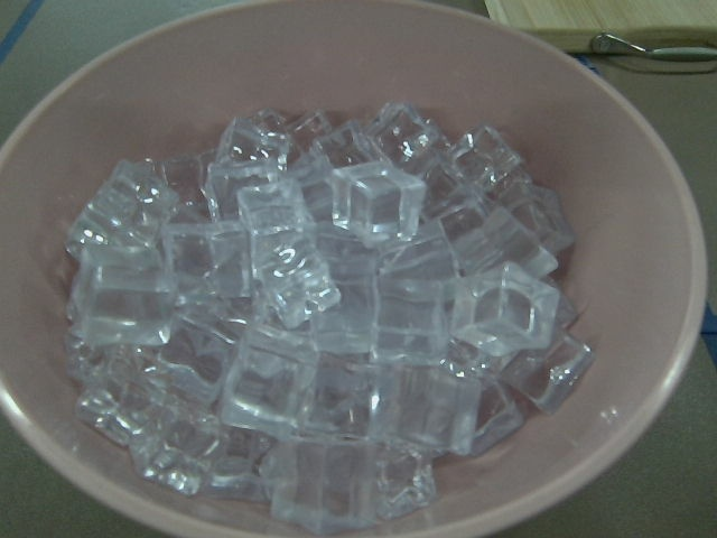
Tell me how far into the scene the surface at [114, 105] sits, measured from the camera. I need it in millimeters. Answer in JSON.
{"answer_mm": 188}
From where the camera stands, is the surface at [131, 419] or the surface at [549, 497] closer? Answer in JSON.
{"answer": "surface at [549, 497]"}
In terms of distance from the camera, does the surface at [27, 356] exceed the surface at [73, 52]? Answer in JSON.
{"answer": false}
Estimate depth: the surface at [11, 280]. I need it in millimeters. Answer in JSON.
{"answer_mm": 146}
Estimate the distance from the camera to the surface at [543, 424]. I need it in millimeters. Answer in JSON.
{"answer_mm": 167}
